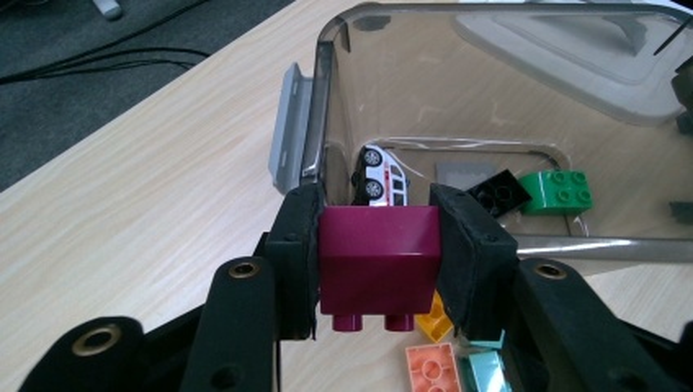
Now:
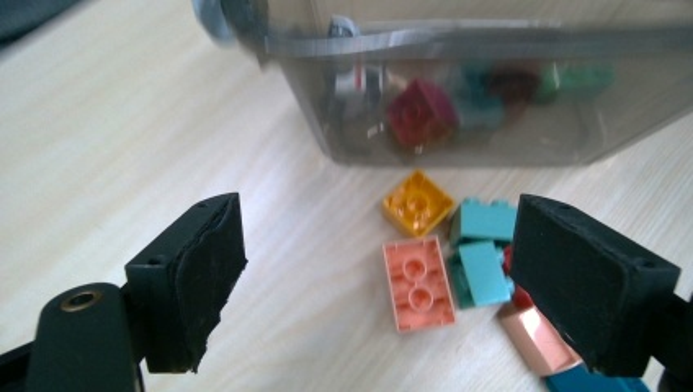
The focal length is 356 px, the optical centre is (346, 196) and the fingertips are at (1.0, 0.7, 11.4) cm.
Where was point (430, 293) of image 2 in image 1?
[444, 390]
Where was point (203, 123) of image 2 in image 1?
[249, 219]
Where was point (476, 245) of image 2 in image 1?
[483, 355]
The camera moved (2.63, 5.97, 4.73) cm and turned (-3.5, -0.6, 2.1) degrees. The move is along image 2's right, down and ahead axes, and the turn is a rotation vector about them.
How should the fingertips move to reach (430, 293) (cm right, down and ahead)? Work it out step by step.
In image 1: (444, 390)
Lens distortion: small
With the camera's turn undone = (444, 390) rotated by (3.5, 0.6, -2.1) degrees = (451, 360)
Disparity in y = 360 − 293 = 67 px
Pixels from centre = 360 − 196 = 164 px
Depth = (focal length × move down − pixels from centre × move ahead) / disparity = (356 × 5.97 − 164 × 4.73) / 67 = (2125.32 − 775.72) / 67 = 1349.6 / 67 = 20.1 cm
Right of the camera = (x − centre x) × depth / focal length = (430 − 346) × 20.1 / 356 = 4.7 cm
Down from the camera = (y − centre y) × depth / focal length = (293 − 196) × 20.1 / 356 = 5.5 cm
Offset = (right, down, depth) − fingertips = (4.7, 5.5, 20.1) − (1.0, 0.7, 11.4) = (3.7, 4.8, 8.7) cm
Between the fingers? no
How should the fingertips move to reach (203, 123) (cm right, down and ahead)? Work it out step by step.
In image 1: (249, 219)
Lens distortion: small
With the camera's turn undone = (249, 219) rotated by (3.5, 0.6, -2.1) degrees = (254, 201)
Disparity in y = 201 − 123 = 78 px
Pixels from centre = 201 − 196 = 5 px
Depth = (focal length × move down − pixels from centre × move ahead) / disparity = (356 × 5.97 − 5 × 4.73) / 78 = (2125.32 − 23.65) / 78 = 2101.67 / 78 = 26.9 cm
Right of the camera = (x − centre x) × depth / focal length = (203 − 346) × 26.9 / 356 = -10.8 cm
Down from the camera = (y − centre y) × depth / focal length = (123 − 196) × 26.9 / 356 = -5.5 cm
Offset = (right, down, depth) − fingertips = (-10.8, -5.5, 26.9) − (1.0, 0.7, 11.4) = (-11.8, -6.2, 15.5) cm
Between the fingers? no
